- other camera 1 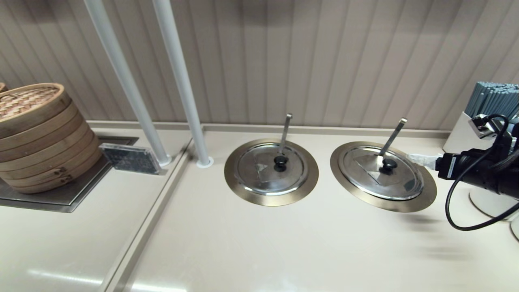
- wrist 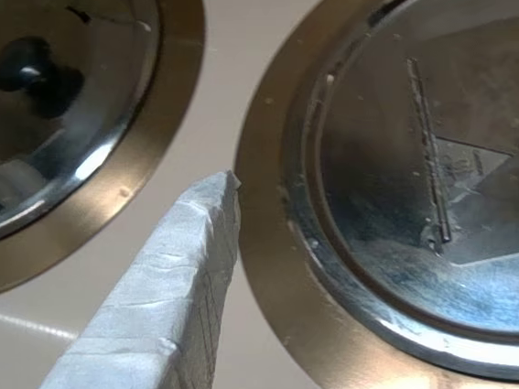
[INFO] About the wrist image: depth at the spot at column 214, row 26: 37.4 cm.
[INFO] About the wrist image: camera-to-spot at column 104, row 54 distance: 40.2 cm.
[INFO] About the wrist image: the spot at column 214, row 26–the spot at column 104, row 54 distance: 7.7 cm.
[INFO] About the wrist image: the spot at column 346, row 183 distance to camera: 28.9 cm.
